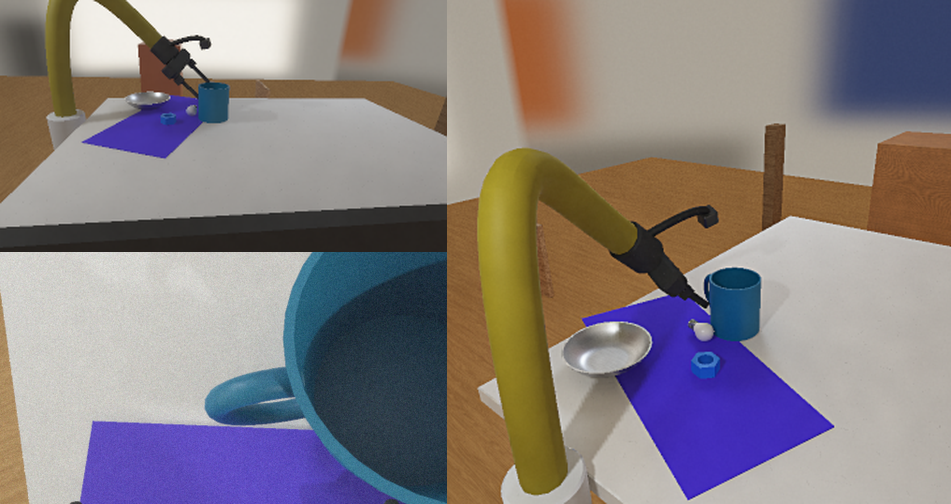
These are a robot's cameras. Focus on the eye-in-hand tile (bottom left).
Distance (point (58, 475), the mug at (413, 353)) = 21.2 cm
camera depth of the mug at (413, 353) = 17.8 cm
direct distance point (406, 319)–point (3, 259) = 28.7 cm
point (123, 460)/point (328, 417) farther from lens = point (123, 460)
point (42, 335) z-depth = 25.7 cm
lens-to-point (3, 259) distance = 28.5 cm
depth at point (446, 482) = 15.6 cm
